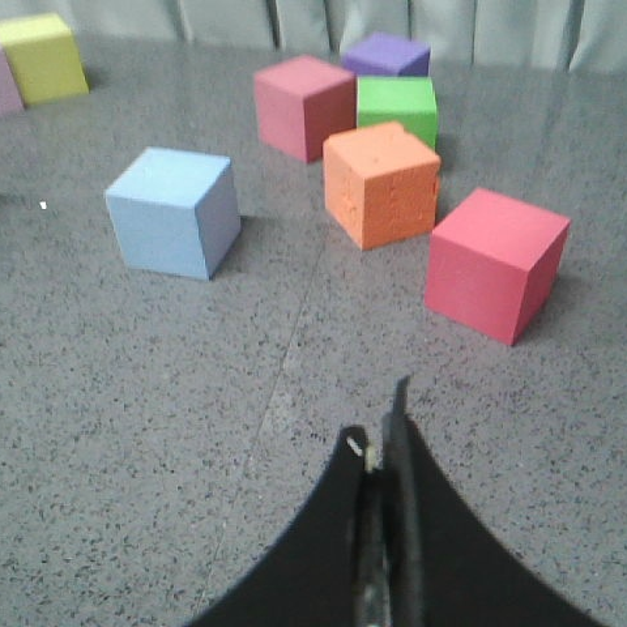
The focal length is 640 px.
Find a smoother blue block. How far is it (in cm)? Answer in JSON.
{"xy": [173, 210], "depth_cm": 39.3}
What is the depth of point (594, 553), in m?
0.291
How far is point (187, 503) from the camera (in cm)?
30.6
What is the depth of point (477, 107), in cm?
62.9
